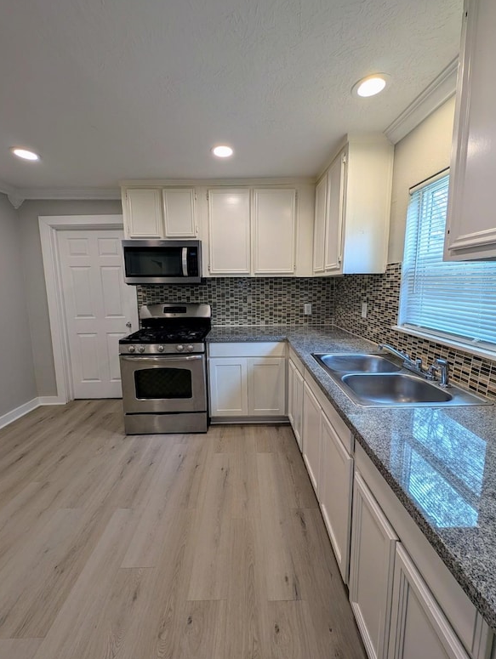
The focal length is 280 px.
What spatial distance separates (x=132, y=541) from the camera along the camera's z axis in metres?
1.56

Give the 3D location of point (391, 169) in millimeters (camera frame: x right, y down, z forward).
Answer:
(1003, -1124, 1900)

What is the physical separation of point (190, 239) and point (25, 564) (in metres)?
2.54

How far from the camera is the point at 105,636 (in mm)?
1154

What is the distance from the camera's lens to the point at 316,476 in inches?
65.7

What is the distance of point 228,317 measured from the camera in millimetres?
3120

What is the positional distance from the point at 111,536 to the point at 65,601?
325 mm

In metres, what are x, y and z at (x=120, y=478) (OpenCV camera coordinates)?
(-0.94, 1.09, 2.05)

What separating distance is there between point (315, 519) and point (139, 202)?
2.97 m

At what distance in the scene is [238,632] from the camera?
1164mm

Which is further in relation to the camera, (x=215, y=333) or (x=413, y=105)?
(x=215, y=333)

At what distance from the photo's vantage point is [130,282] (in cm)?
267

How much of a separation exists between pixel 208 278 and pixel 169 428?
157 cm

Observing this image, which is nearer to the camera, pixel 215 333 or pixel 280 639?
pixel 280 639

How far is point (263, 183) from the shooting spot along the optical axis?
265cm

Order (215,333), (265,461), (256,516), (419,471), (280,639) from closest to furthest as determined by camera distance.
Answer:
(419,471)
(280,639)
(256,516)
(265,461)
(215,333)

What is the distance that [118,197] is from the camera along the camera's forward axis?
9.71ft

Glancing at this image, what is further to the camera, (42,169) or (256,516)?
(42,169)

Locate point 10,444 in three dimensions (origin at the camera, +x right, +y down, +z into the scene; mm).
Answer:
(-2150, 1030, 2517)

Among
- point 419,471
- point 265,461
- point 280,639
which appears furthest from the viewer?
point 265,461

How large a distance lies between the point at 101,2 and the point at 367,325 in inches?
91.1

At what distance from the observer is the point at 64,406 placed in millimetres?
3293

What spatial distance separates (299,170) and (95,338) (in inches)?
115
